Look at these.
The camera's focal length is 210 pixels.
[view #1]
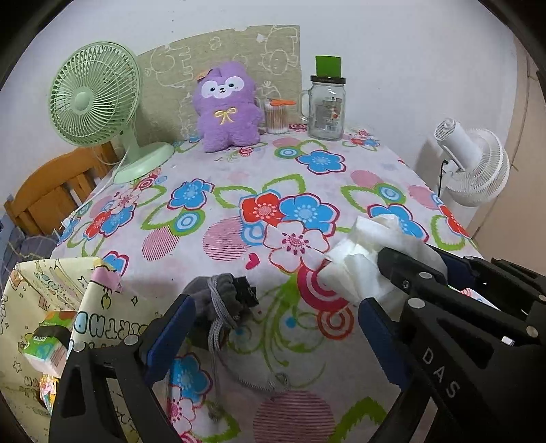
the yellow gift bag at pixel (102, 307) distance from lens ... 8 centimetres
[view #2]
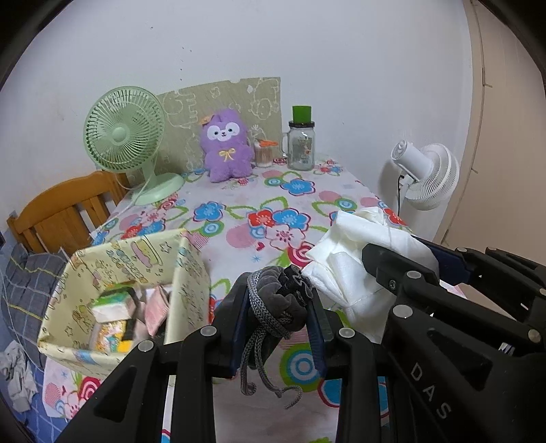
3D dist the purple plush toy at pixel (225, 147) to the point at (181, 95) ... 25 centimetres
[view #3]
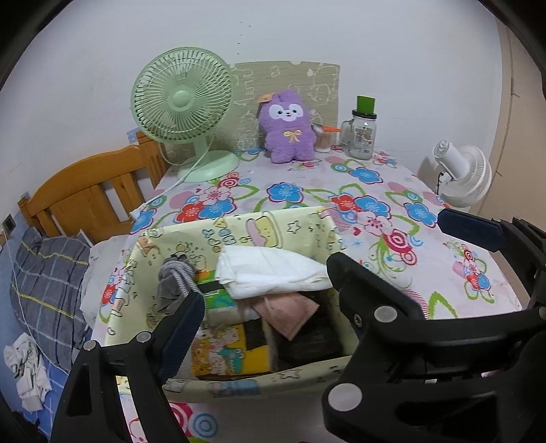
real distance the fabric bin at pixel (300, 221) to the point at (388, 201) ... 28 centimetres
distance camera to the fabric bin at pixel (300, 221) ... 21 centimetres
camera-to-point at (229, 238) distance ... 21 centimetres
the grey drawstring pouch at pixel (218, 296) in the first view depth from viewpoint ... 14 centimetres
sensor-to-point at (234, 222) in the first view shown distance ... 24 centimetres
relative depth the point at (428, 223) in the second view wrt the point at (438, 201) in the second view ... 51 centimetres
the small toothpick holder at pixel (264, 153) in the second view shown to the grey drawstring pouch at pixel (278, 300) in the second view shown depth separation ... 49 centimetres
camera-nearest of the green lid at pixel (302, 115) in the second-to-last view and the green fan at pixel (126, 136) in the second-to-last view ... the green fan
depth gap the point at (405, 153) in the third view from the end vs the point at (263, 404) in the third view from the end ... 47 centimetres
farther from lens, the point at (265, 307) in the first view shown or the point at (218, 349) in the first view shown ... the point at (265, 307) in the first view shown
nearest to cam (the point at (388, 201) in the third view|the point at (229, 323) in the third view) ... the point at (229, 323) in the third view
